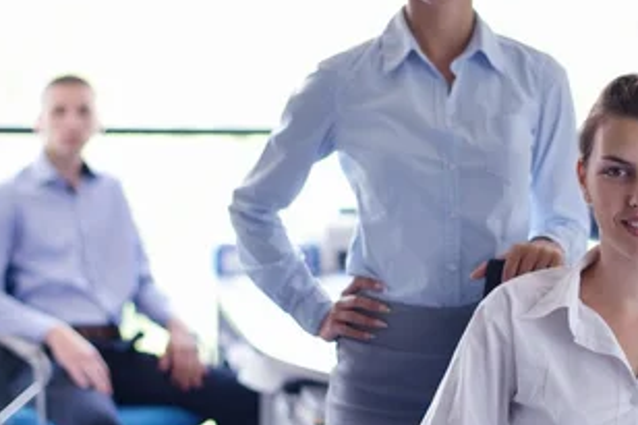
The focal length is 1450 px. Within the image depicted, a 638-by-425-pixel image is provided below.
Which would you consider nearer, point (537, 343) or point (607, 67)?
point (537, 343)

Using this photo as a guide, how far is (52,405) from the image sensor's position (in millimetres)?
3766

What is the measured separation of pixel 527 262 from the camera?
2.04 meters

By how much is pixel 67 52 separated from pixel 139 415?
1.57 meters

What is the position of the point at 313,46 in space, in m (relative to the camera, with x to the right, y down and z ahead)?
(-0.02, -0.57, 5.00)

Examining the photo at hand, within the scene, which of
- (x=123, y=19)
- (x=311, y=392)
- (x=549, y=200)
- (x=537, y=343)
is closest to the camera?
(x=537, y=343)

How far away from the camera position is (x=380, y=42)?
2199mm

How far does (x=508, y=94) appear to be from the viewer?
2.16 metres

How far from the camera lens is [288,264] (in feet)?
7.61

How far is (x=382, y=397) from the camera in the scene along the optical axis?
2119mm

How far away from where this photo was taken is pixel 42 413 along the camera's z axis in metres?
3.75

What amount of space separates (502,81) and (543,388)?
512 mm

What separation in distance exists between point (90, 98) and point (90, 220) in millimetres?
354

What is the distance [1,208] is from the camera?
4036mm

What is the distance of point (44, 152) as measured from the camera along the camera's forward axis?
4208 millimetres

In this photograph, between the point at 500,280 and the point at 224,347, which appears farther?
the point at 224,347

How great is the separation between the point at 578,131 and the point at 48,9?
316 centimetres

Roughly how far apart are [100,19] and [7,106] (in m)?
0.43

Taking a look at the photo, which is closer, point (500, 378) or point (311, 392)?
point (500, 378)

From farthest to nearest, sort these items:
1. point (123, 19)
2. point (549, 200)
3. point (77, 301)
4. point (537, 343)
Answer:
point (123, 19) → point (77, 301) → point (549, 200) → point (537, 343)

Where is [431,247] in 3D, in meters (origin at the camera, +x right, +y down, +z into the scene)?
(0.17, 0.05, 2.13)

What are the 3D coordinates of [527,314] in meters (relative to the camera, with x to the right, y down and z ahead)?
(0.28, 0.13, 1.91)

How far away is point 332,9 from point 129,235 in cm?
121
